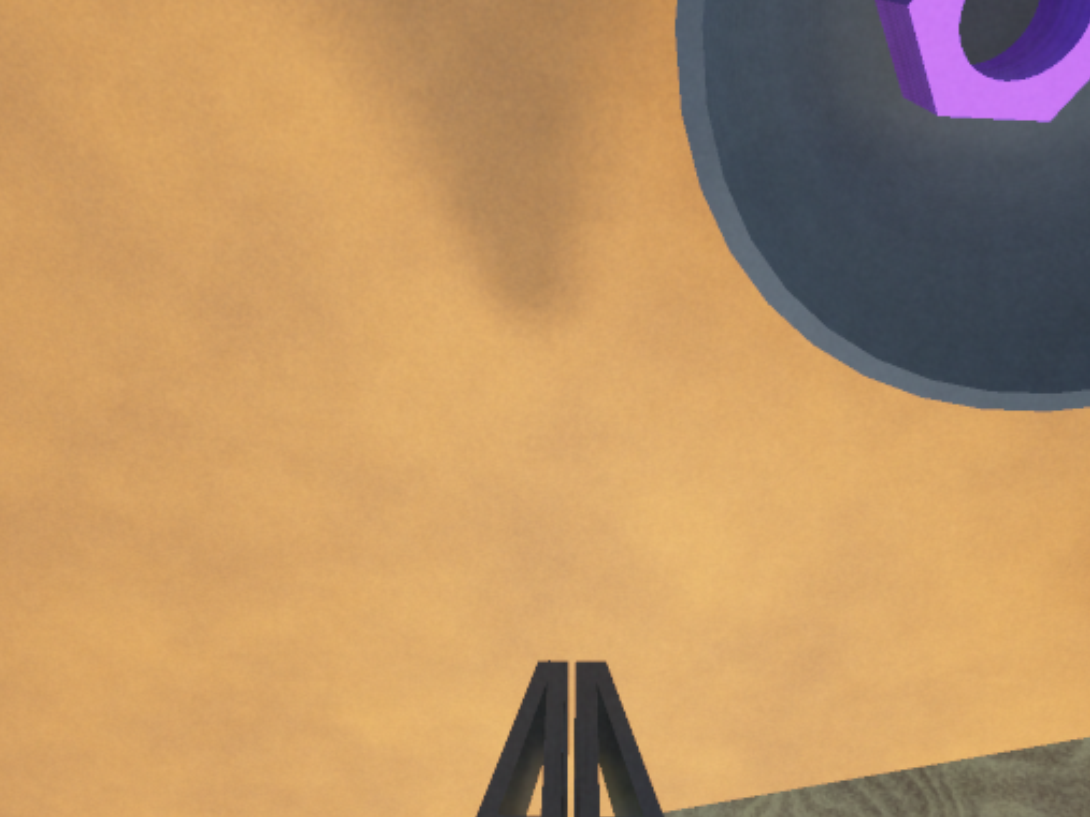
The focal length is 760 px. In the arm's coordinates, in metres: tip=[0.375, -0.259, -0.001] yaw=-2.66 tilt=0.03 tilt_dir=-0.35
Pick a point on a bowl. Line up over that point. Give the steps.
Bowl: at (893, 185)
Going straight down, the gripper lands at: (578, 491)
Offset right in the picture ~ 0.049 m
Offset up in the picture ~ 0.067 m
Picture right, in the arm's axes = (cos(yaw), sin(yaw)) = (cos(-2.66), sin(-2.66)) = (-0.886, -0.463)
Picture up, in the arm's axes = (-sin(yaw), cos(yaw)) = (0.463, -0.886)
Move = offset right * picture right + offset up * picture up = 0.049 * (-0.886, -0.463) + 0.067 * (0.463, -0.886) = (-0.012, -0.082) m
Target = tip + move = (0.375, -0.259) + (-0.012, -0.082) = (0.363, -0.341) m
Length of the move = sqrt((-0.012)**2 + (-0.082)**2) = 0.083 m
Lined up to begin with (within 0.02 m)? 0.083 >= 0.02, so no
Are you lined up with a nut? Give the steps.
Nut: at (1065, 13)
Going straight down, the gripper lands at: (578, 491)
Offset right in the picture ~ 0.063 m
Offset up in the picture ~ 0.091 m
Picture right, in the arm's axes = (cos(yaw), sin(yaw)) = (cos(-2.66), sin(-2.66)) = (-0.886, -0.463)
Picture up, in the arm's axes = (-sin(yaw), cos(yaw)) = (0.463, -0.886)
Move = offset right * picture right + offset up * picture up = 0.063 * (-0.886, -0.463) + 0.091 * (0.463, -0.886) = (-0.014, -0.110) m
Target = tip + move = (0.375, -0.259) + (-0.014, -0.110) = (0.361, -0.369) m
Length of the move = sqrt((-0.014)**2 + (-0.110)**2) = 0.111 m
Lined up (within 0.02 m)? 0.111 >= 0.02, so no
